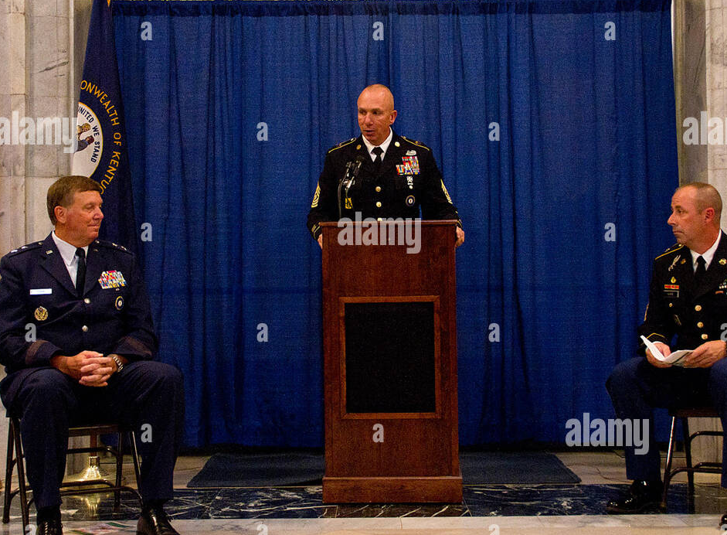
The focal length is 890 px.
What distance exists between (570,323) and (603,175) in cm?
90

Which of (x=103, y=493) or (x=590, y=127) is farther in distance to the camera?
(x=590, y=127)

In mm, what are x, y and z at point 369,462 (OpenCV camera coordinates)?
(27, 855, 3921)

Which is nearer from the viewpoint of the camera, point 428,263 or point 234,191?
point 428,263

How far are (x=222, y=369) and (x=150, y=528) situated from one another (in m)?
2.03

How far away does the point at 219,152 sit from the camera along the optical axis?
211 inches

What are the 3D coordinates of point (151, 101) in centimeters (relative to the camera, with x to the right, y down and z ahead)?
(-126, -98, 534)

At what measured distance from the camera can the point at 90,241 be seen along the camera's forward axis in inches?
143

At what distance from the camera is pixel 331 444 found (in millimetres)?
3924

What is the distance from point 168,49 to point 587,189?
2.63 m

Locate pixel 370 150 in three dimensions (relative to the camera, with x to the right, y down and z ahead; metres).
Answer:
(0.03, -0.55, 4.24)

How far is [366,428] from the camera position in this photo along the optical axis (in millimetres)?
3909

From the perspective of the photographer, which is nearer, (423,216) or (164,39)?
(423,216)

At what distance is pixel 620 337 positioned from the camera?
5.26 meters

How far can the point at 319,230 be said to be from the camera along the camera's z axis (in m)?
3.98

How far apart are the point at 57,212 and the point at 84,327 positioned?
474 mm

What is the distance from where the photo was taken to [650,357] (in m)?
3.61

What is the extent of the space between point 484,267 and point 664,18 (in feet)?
5.97

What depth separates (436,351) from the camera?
153 inches

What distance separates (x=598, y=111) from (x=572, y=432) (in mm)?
1909

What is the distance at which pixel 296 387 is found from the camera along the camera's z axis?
17.4ft
